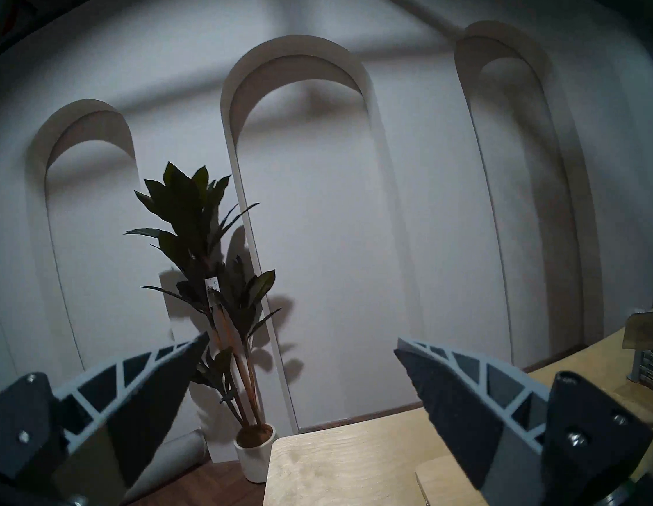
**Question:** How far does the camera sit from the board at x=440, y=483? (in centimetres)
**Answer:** 31.4 centimetres.

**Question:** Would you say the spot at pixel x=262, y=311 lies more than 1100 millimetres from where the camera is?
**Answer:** Yes.

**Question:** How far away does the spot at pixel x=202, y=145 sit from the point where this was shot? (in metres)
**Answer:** 1.359 metres.

